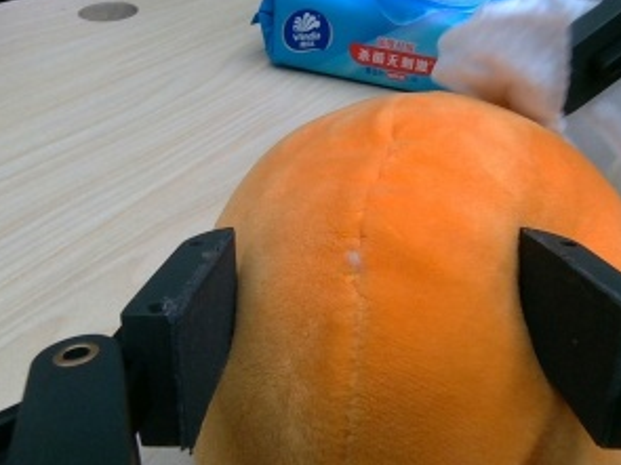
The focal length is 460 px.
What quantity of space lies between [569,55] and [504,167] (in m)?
0.05

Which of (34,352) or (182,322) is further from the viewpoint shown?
(34,352)

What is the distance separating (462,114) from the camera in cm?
10.2

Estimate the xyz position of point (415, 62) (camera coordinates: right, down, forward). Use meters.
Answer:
(0.069, -0.111, 0.294)

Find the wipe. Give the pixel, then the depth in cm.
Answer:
(521, 57), 11.6 cm

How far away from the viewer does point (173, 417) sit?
0.07m

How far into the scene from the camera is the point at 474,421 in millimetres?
76

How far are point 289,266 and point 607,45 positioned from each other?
0.11 metres

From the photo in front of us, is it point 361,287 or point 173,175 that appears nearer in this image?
point 361,287

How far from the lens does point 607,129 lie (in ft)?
0.46

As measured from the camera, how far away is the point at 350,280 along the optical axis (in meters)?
0.08

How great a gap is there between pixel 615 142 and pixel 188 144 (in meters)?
0.21

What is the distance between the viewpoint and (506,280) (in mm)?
86

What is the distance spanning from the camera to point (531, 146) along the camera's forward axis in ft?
0.36

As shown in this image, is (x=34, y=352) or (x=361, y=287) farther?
(x=34, y=352)

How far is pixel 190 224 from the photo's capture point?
0.724 ft

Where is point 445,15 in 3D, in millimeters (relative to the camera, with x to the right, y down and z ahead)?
(84, -135, 279)

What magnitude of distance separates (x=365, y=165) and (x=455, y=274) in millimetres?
29
